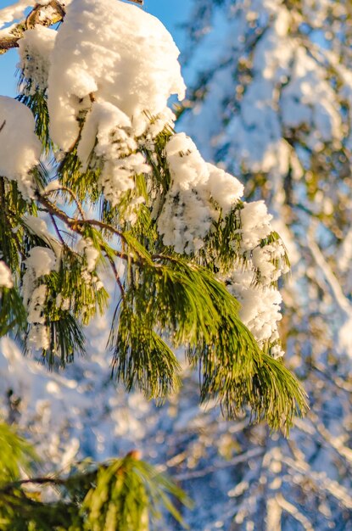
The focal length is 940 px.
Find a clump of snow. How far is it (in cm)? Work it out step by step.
Pixel: (193, 196)
Endpoints: (188, 253), (190, 138)
Apparent size = sqrt((190 - 188)**2 + (253 - 138)**2) = 115 px
Physical size ~ 14.0 cm
Depth = focal length * physical size / apparent size = 940 * 14.0 / 115 = 114.4 cm
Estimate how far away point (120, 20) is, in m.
1.14
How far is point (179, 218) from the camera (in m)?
1.14
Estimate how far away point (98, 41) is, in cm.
110.9
